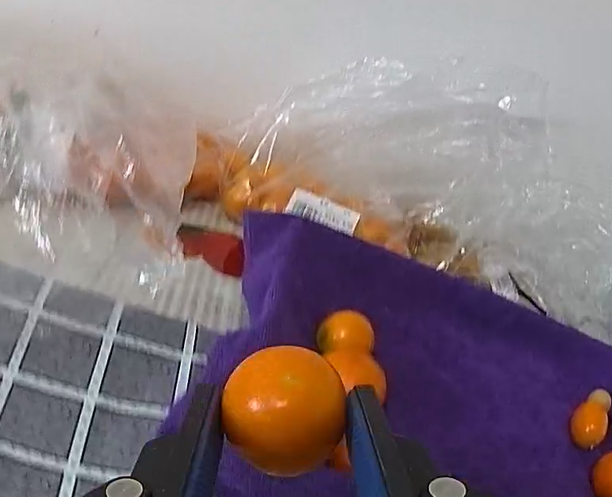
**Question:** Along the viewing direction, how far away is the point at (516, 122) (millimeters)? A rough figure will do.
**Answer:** Close to 450 mm.

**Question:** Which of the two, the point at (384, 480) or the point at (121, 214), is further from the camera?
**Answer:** Probably the point at (121, 214).

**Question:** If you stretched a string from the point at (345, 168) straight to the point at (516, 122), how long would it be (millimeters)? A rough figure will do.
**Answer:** Around 192 mm, point to point.

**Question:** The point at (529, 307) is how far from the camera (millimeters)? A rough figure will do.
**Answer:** About 402 mm.

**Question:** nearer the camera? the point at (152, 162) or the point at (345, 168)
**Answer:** Should be the point at (152, 162).

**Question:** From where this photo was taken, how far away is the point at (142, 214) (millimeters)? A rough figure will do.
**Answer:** About 287 mm.

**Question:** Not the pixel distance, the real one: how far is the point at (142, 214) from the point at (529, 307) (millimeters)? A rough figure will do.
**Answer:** 330 mm or so.

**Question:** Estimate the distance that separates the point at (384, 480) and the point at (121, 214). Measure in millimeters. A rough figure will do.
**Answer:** Just about 249 mm.

